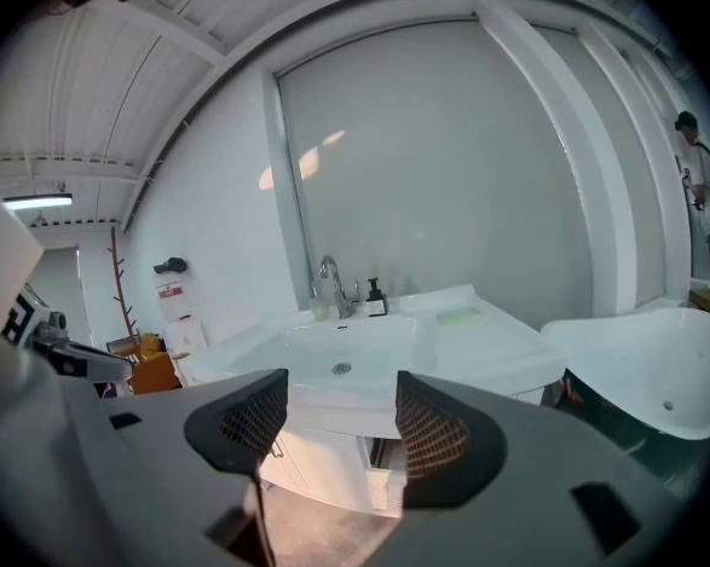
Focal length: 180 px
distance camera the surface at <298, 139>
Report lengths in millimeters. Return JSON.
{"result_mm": 920}
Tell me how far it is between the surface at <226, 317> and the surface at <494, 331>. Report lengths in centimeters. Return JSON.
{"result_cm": 142.2}
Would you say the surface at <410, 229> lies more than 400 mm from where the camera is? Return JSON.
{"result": true}
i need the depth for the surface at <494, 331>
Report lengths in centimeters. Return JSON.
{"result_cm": 37.1}
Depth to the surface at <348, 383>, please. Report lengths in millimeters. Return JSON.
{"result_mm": 301}
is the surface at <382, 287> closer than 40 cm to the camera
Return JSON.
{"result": false}
